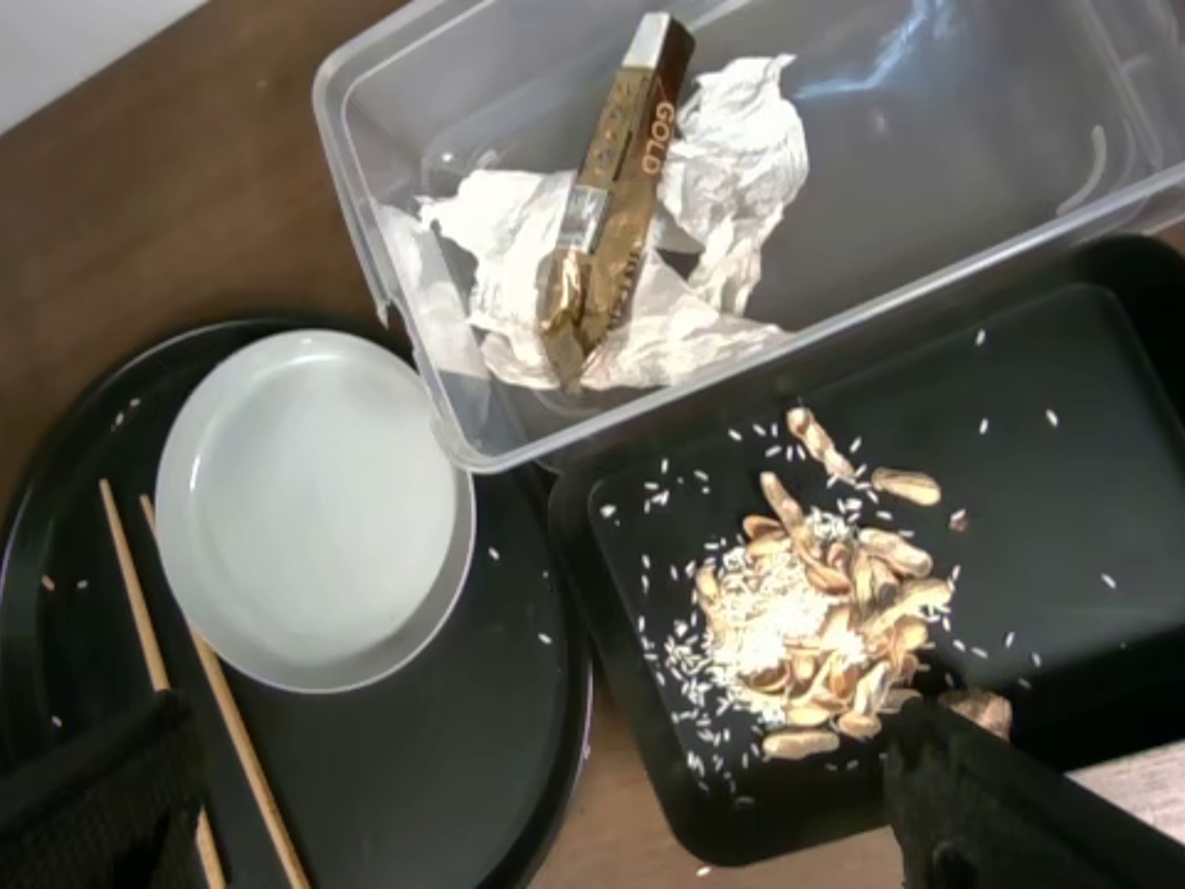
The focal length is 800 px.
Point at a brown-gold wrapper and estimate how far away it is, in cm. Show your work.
Pixel: (608, 149)
Edges: (575, 185), (653, 215)
Size in the image = √((653 − 575)² + (215 − 185)²) = 84 px
Real size ≈ 3.9 cm
Depth = focal length × real size / size in the image = 800 × 3.9 / 84 = 37.1 cm
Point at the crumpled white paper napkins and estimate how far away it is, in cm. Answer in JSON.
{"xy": [487, 248], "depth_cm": 38.6}
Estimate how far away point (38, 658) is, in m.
0.48
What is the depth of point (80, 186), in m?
0.49
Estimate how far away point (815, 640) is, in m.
0.36
